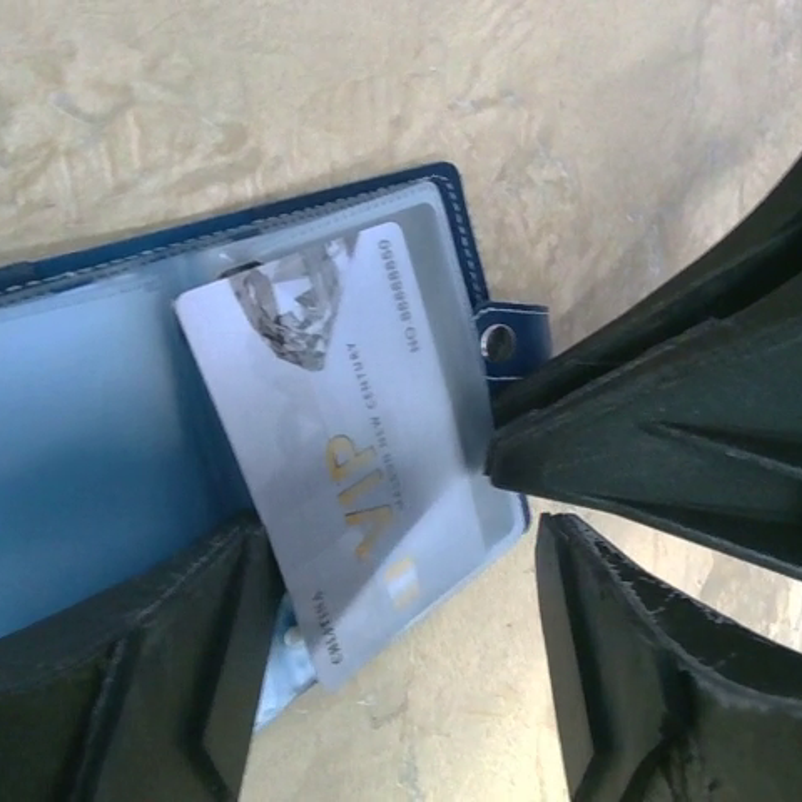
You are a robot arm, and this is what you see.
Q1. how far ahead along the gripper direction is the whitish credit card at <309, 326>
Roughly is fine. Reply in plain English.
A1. The whitish credit card at <309, 326> lies ahead of the gripper tips, along the gripper axis, by 3 centimeters.

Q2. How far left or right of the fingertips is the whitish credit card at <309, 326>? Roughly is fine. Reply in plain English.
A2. For the fingers to line up with the whitish credit card at <309, 326>, the hand should shift 2 centimeters left.

